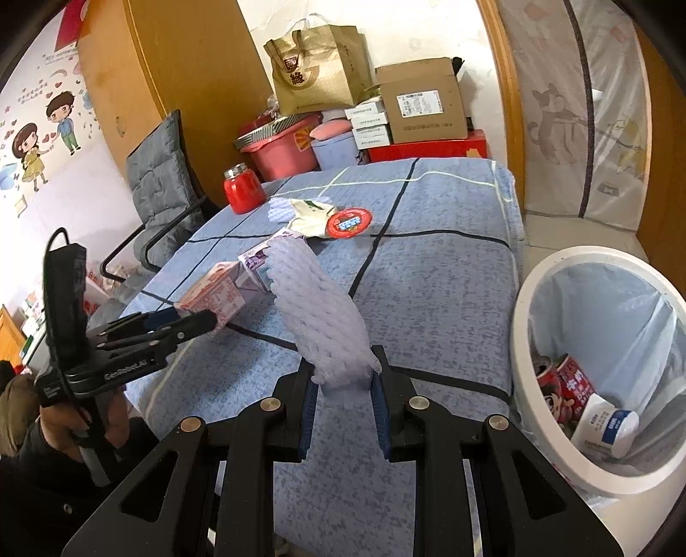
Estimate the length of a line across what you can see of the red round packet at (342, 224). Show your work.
Actual span ≈ 4.9 cm
Opposite edges: (326, 231), (371, 214)
Span in the image = √((371 − 326)² + (231 − 214)²) = 48 px
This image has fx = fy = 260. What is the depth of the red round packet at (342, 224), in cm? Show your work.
Distance from the camera = focal length × actual span ÷ span in the image = 260 × 4.9 ÷ 48 = 26.5 cm
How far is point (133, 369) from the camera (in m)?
0.127
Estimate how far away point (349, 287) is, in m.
0.254
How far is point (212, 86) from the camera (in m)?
0.694
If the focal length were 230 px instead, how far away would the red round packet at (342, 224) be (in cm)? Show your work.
Distance from the camera = focal length × actual span ÷ span in the image = 230 × 4.9 ÷ 48 = 23.5 cm
